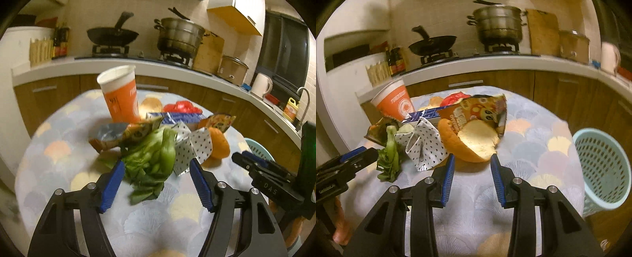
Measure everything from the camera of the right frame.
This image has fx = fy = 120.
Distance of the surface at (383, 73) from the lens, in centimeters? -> I'd say 63.3 cm.
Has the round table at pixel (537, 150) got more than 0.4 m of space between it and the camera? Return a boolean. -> False
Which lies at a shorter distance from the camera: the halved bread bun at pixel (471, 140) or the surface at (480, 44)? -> The halved bread bun at pixel (471, 140).
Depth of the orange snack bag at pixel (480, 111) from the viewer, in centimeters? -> Estimated at 18.6 cm.
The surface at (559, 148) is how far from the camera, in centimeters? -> The depth is 17.0 cm.
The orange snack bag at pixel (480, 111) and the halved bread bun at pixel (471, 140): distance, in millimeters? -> Approximately 49 mm.
